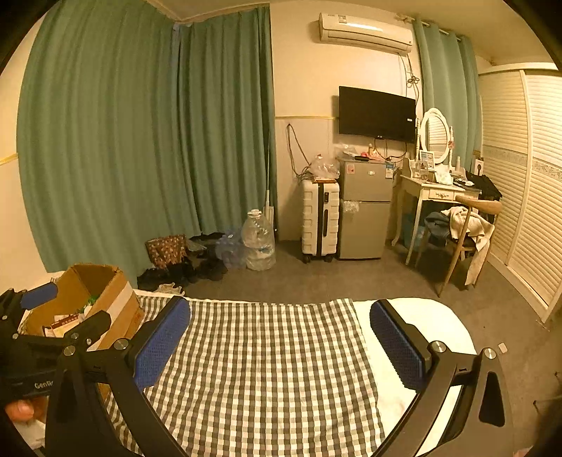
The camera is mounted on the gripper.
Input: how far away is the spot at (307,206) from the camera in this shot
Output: Approximately 60.7 inches
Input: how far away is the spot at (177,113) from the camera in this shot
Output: Approximately 64.6 inches
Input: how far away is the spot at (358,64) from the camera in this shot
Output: Approximately 53.3 inches
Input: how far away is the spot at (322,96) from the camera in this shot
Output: Approximately 60.8 inches
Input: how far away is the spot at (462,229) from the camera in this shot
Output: Approximately 40.2 inches
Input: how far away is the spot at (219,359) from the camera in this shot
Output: Approximately 14.1 inches
